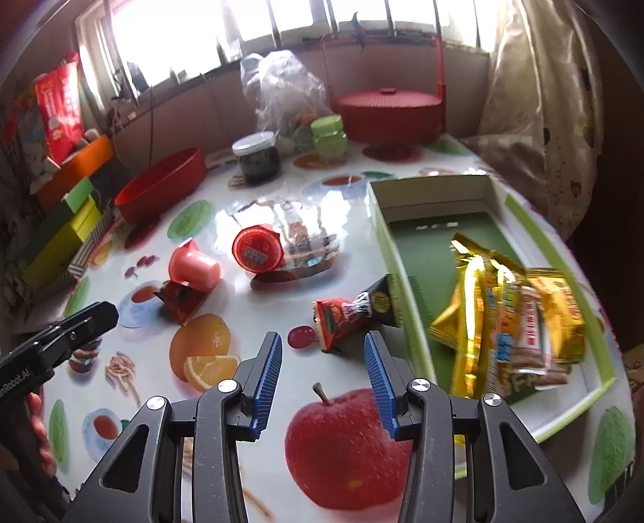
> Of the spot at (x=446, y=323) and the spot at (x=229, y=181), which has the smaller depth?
the spot at (x=446, y=323)
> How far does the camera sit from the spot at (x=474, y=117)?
approx. 499 millimetres
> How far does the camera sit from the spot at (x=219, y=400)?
approx. 69 millimetres
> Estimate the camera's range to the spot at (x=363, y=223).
approx. 247 millimetres
